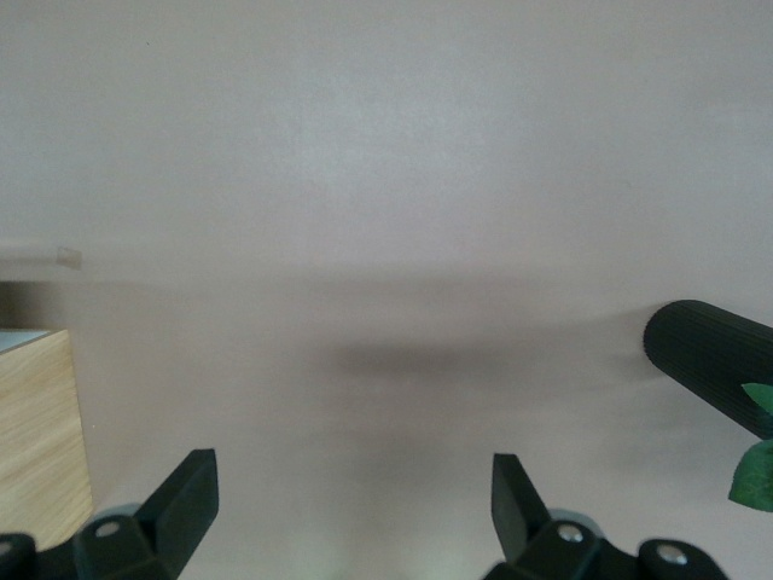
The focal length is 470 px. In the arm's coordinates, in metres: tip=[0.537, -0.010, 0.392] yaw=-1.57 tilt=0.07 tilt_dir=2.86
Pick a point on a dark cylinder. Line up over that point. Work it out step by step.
Dark cylinder: at (707, 347)
Where the gripper would land: (383, 282)
Offset right in the picture ≈ 0.317 m
Offset up in the picture ≈ -0.048 m
Picture right, in the arm's axes = (cos(yaw), sin(yaw)) = (cos(-1.57), sin(-1.57)) = (0.001, -1.000)
Picture up, in the arm's axes = (-sin(yaw), cos(yaw)) = (1.000, 0.001)
Move = offset right × picture right + offset up × picture up = 0.317 × (0.001, -1.000) + (-0.048) × (1.000, 0.001) = (-0.048, -0.317) m
Goal = tip + move = (0.537, -0.010) + (-0.048, -0.317) = (0.489, -0.327) m
Length of the move = √((-0.048)² + (-0.317)²) = 0.321 m
Lined up before moving (within 0.02 m)? 0.321 ≥ 0.02, so no
